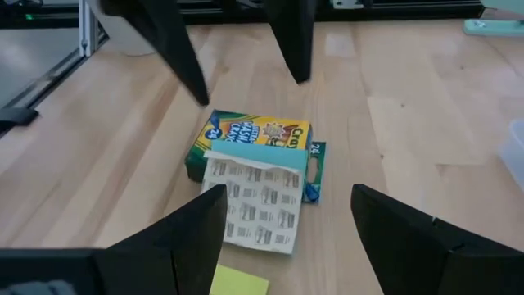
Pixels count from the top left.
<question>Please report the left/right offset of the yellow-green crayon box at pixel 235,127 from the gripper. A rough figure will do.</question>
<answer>left by 4 centimetres</answer>
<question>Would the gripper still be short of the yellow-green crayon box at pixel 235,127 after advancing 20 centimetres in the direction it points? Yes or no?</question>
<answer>no</answer>
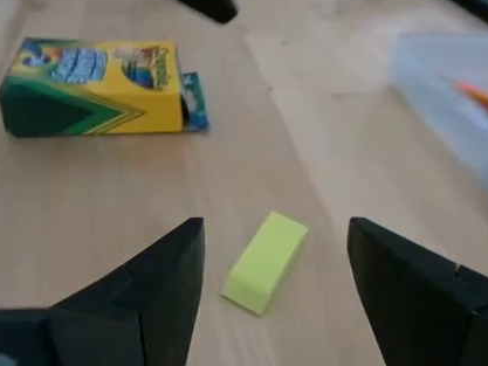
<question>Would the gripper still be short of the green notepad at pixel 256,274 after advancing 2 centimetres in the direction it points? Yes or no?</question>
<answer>yes</answer>
